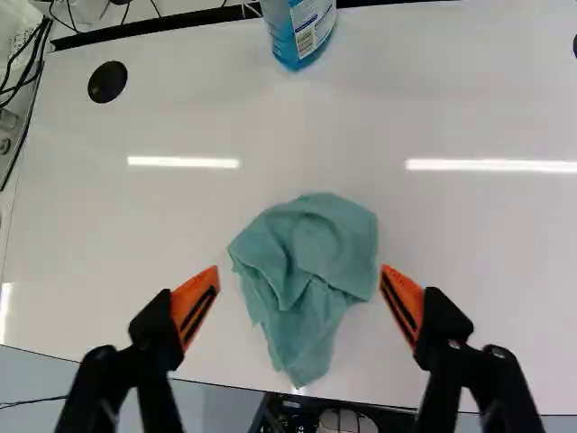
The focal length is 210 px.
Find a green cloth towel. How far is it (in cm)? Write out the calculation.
Location: (303, 259)
Endpoints: (248, 311), (374, 263)
Size in the image = sqrt((374 - 248)^2 + (311 - 263)^2) = 135 px
Actual size ≈ 18.3 cm
Depth = focal length * actual size / size in the image = 210 * 18.3 / 135 = 28.5 cm
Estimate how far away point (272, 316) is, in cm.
26.8
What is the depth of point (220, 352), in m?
0.307
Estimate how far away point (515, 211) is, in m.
0.279
